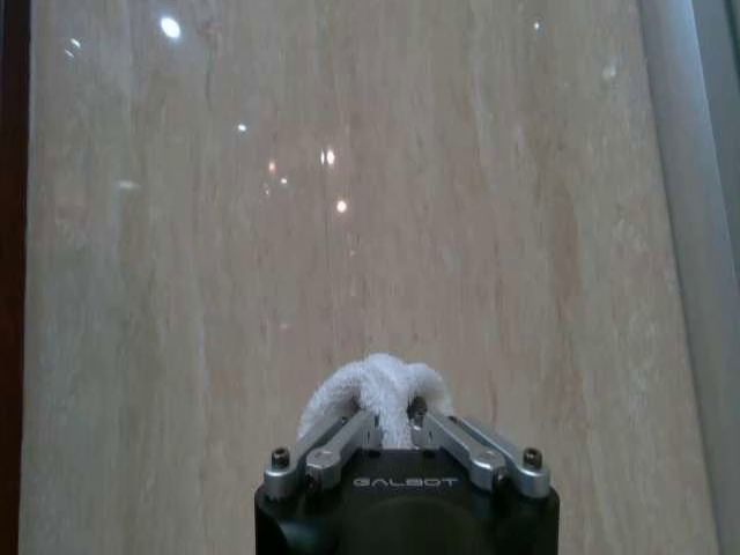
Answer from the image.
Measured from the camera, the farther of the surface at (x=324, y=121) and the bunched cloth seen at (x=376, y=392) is the surface at (x=324, y=121).
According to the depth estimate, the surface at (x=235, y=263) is 276 millimetres from the camera.
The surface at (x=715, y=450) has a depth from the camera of 231 millimetres.
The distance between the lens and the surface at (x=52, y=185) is 294 millimetres.
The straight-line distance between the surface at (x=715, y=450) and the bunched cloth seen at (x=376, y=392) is 217 millimetres.
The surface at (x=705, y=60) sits 235 millimetres from the camera.
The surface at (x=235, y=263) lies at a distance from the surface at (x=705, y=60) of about 321 millimetres.
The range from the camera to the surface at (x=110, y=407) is 271 millimetres.
